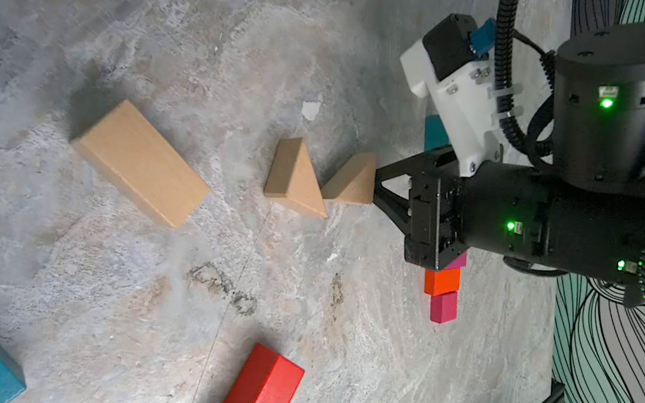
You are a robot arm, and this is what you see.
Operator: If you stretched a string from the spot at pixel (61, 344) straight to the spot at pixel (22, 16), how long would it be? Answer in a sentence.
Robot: As the crow flies, the spot at pixel (61, 344) to the spot at pixel (22, 16) is 5.9in.
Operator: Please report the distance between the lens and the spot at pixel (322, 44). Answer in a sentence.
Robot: From the viewpoint of this photo, the spot at pixel (322, 44) is 12.3in away.
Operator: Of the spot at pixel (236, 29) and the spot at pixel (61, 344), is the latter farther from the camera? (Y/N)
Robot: N
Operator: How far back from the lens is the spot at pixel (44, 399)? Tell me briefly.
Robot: The depth of the spot at pixel (44, 399) is 8.2in.
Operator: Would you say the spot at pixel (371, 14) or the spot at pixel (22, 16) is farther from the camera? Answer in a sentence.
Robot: When the spot at pixel (371, 14) and the spot at pixel (22, 16) are compared by camera distance, the farther is the spot at pixel (371, 14).
